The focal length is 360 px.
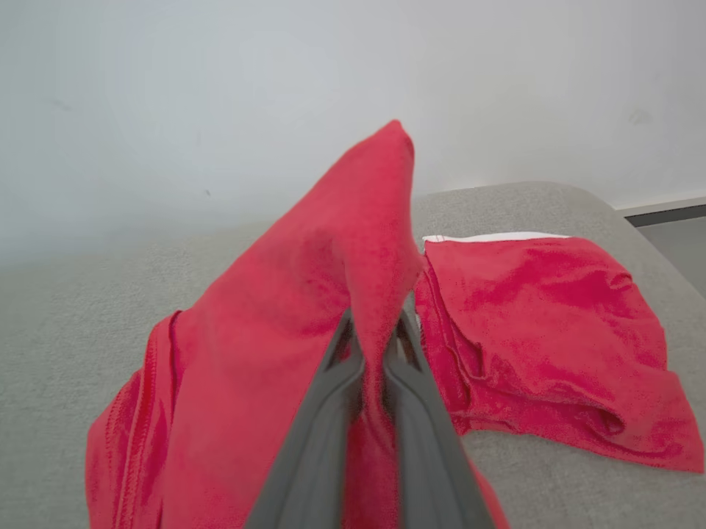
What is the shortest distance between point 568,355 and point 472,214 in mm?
189

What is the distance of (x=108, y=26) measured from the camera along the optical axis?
0.447m

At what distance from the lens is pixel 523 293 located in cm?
23.1

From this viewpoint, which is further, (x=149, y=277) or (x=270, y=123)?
(x=270, y=123)

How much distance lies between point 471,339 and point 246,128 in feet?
1.599

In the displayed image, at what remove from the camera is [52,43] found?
453mm

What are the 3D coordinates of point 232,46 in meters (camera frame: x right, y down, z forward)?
(-0.155, -0.281, 0.475)

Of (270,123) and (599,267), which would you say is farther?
(270,123)

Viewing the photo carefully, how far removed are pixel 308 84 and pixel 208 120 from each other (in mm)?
157

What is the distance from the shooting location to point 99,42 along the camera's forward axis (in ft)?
1.507

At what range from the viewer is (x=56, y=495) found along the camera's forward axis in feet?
0.701

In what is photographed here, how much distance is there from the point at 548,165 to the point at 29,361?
75.1 cm

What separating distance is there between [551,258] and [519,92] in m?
0.413

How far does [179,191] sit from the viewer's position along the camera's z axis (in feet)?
2.053

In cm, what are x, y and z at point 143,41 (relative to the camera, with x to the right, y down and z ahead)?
(-26.3, -28.0, 46.4)

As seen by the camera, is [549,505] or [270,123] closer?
[549,505]

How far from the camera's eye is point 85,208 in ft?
2.088

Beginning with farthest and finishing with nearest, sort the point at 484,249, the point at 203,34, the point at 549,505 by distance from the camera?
the point at 203,34
the point at 484,249
the point at 549,505

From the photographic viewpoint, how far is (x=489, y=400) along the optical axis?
0.638 feet

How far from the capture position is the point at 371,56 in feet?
1.620

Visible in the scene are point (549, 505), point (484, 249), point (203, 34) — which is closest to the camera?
point (549, 505)

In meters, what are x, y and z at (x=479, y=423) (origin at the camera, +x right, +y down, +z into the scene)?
(0.073, 0.093, 0.205)

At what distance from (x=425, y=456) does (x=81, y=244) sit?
808mm
